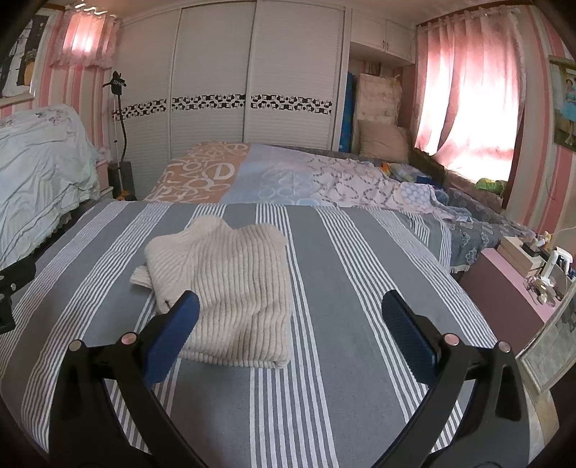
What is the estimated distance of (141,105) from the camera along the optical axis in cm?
197.5

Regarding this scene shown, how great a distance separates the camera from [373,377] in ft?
0.740

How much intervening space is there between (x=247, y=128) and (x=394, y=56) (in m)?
2.027

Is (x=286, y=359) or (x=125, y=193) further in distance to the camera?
(x=125, y=193)

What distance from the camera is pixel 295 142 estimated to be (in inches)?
93.67

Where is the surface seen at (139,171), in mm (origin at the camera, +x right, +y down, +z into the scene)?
(-1955, -782, 2369)

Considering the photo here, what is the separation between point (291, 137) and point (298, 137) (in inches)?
3.20

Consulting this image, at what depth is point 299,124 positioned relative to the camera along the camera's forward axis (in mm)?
2282

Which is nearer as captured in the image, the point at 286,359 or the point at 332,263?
the point at 286,359

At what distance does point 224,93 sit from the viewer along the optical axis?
206.7 cm

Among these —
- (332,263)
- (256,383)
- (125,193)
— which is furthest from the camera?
(125,193)

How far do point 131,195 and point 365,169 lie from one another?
2.515m

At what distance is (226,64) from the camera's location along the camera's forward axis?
1.900 metres

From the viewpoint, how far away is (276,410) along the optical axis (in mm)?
188

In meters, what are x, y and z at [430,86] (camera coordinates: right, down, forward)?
(1.468, -1.489, 1.580)

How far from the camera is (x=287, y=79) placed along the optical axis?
6.622 ft

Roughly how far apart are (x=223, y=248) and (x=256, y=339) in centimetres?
15.1
